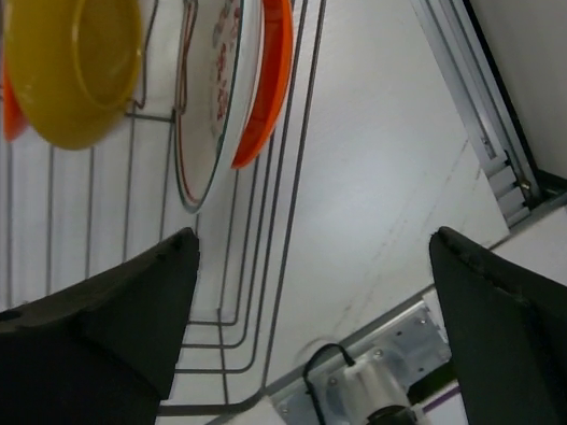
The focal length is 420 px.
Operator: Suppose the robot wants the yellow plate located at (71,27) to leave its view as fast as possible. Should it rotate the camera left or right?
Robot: right
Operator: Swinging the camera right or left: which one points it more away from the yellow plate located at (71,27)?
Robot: right
